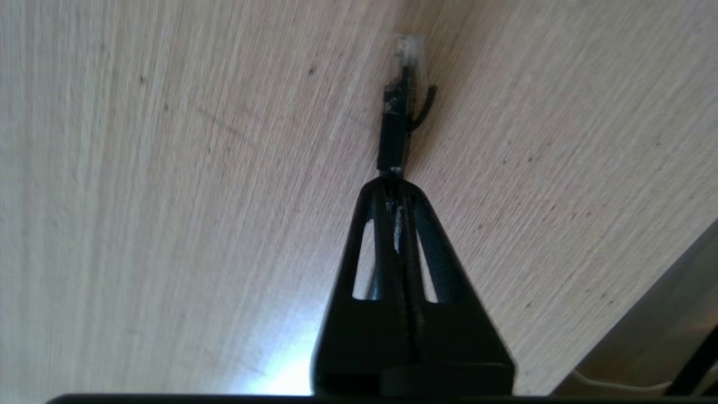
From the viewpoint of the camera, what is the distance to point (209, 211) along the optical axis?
0.142 meters

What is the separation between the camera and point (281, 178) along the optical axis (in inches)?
5.30

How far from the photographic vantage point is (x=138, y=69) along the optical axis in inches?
4.66

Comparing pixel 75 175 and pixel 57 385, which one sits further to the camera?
pixel 57 385

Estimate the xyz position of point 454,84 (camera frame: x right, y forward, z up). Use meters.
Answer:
(0.029, 0.113, 0.038)

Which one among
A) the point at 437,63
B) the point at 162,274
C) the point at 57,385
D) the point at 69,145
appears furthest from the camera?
the point at 57,385

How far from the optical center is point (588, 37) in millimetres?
105

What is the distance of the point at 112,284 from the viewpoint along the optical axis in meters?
0.162

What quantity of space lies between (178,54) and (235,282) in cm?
9.2

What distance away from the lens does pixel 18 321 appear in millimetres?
173

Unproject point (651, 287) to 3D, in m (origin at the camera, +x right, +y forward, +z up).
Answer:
(0.113, 0.141, -0.031)

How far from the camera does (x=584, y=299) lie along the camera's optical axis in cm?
14.6

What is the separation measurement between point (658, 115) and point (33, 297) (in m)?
0.256

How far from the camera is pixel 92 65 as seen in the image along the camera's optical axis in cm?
11.8

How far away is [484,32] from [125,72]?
11.4 cm

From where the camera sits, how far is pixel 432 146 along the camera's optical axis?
12.2 centimetres

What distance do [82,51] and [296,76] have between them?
6.9 centimetres

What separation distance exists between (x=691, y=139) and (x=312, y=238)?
0.133 m

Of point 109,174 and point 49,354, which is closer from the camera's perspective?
point 109,174

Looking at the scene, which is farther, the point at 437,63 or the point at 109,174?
the point at 109,174

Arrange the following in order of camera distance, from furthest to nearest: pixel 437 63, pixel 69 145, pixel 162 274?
pixel 162 274 > pixel 69 145 > pixel 437 63

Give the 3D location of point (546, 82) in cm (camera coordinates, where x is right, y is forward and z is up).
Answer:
(5.7, 11.1, 3.9)

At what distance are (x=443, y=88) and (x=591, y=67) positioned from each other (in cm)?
4.4
